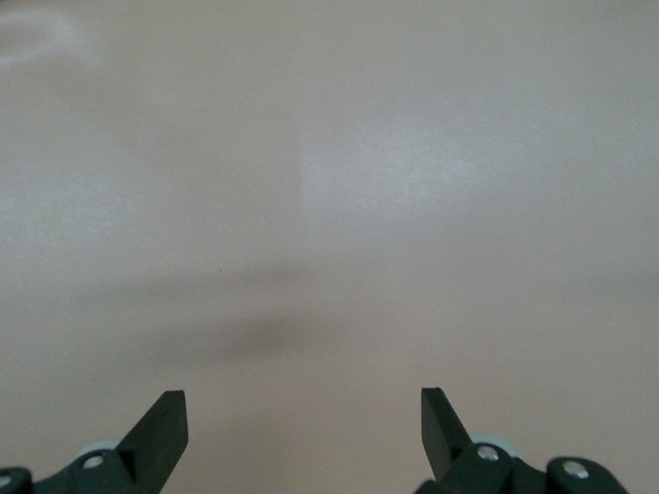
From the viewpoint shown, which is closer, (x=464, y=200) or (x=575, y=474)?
(x=575, y=474)

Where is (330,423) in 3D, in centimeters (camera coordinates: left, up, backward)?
(0.3, -26.3, -59.6)

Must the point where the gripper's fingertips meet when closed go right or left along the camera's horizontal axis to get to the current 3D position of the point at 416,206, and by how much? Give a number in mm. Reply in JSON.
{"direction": "right", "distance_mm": 130}

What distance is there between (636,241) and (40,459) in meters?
0.942

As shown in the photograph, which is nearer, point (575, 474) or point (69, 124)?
point (575, 474)

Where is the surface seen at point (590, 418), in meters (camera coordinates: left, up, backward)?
(-0.384, -0.252, -0.586)

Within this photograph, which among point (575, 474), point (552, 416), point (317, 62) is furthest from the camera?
point (552, 416)

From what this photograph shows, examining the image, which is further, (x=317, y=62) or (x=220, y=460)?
(x=220, y=460)

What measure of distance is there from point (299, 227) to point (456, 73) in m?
0.304

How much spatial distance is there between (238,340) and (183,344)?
0.269 ft

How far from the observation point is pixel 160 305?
1.914 feet

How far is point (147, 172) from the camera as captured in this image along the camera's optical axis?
56.6cm

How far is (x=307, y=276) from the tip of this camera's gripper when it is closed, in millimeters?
413

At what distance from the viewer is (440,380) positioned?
0.586 m

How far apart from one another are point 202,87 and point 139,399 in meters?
0.468

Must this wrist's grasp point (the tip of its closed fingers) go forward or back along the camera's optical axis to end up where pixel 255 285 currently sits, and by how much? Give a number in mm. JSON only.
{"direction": "forward", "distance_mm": 414}

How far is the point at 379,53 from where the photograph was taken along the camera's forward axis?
1.778 feet

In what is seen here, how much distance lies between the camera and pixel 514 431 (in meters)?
0.590

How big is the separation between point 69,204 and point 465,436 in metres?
0.630

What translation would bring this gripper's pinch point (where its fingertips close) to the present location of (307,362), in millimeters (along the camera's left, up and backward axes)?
(26, -109, -425)

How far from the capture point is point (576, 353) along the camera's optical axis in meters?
0.577

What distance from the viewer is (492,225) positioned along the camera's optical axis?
561 mm

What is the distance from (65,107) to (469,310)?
64.4 centimetres

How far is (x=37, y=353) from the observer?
59.5cm

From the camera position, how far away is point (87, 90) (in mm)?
556

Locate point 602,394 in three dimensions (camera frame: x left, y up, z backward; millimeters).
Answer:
(-399, -216, -582)

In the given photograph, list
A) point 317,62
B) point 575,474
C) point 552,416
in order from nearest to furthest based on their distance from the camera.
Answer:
point 575,474 → point 317,62 → point 552,416
